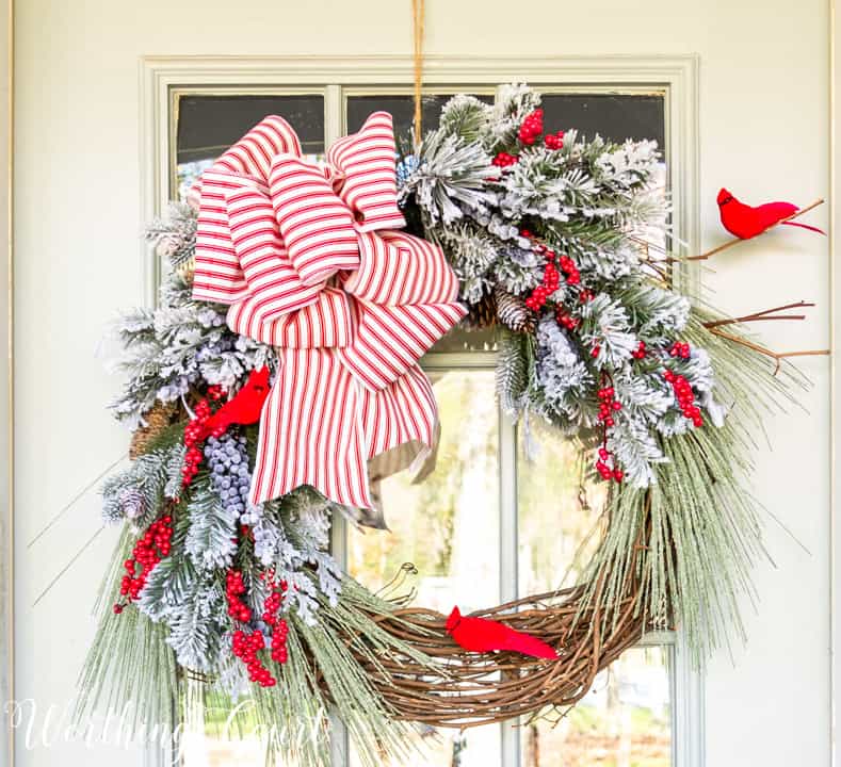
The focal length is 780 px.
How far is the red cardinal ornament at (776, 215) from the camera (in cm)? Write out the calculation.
Opposite edges: (718, 209), (823, 233)
Actual size ≈ 12.6 cm
Size in pixels = sqrt((823 - 718)^2 + (233 - 209)^2) = 108 px
Distance from the camera = focal length * actual size / size in pixels = 780 * 12.6 / 108 = 91.0 cm
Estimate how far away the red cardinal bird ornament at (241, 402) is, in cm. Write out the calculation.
Opposite edges: (269, 371), (210, 435)
Actual size ≈ 9.1 cm
Size in pixels = sqrt((269 - 210)^2 + (435 - 371)^2) = 87 px
Distance from the camera = focal length * actual size / size in pixels = 780 * 9.1 / 87 = 81.6 cm
